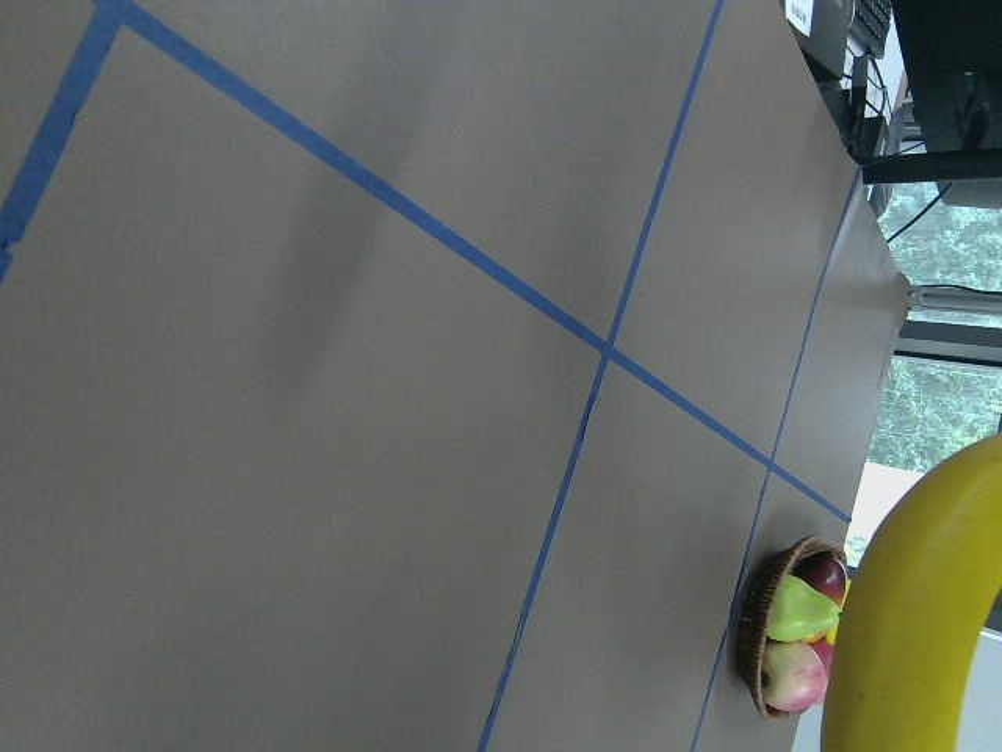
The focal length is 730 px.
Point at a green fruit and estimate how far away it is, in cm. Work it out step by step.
Pixel: (802, 611)
Edges: (798, 639), (812, 588)
Apparent size = √((812 − 798)² + (639 − 588)²) = 53 px
Real size ≈ 6.1 cm
Distance from the camera = focal length × real size ÷ apparent size = 730 × 6.1 ÷ 53 = 84.0 cm
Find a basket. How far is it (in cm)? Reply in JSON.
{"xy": [760, 596], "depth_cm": 85.0}
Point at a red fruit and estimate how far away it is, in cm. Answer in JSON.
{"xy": [819, 571], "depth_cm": 95.0}
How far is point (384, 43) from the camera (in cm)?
37.3
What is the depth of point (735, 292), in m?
0.722
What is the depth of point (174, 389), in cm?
31.9
